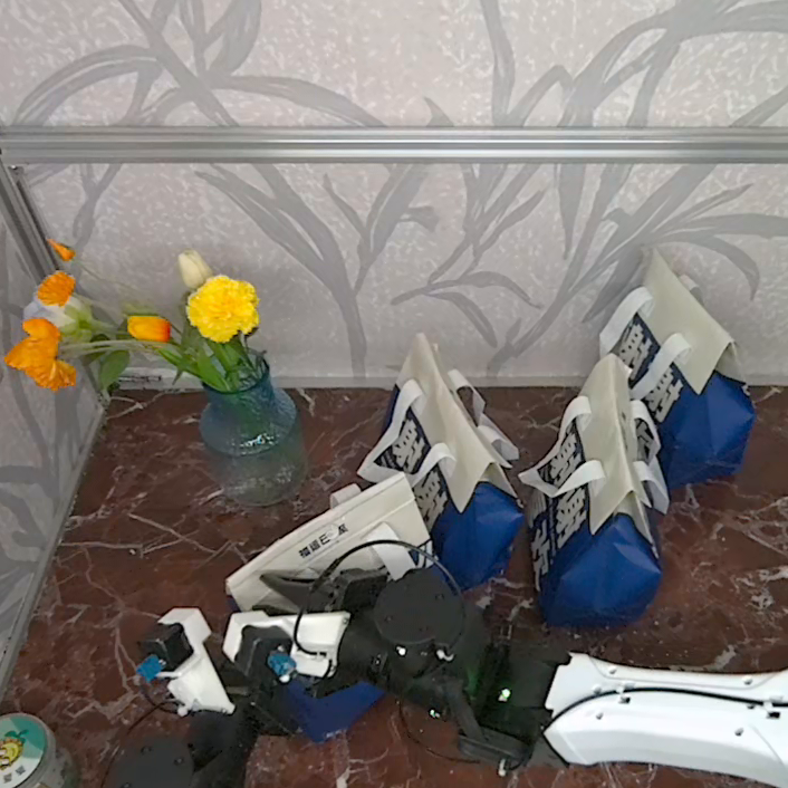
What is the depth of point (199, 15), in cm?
87.2
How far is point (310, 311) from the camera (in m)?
1.182
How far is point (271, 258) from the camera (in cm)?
111.3
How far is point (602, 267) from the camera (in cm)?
112.9
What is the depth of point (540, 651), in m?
0.611
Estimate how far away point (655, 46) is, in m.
0.903
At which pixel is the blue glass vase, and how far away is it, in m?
(252, 445), 1.010 m
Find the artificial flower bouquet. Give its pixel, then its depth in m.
(61, 328), 0.929 m
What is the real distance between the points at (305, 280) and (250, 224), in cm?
10.7
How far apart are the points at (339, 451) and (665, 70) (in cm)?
62.8
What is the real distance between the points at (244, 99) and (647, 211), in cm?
51.4
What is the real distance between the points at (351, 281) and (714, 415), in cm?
52.0
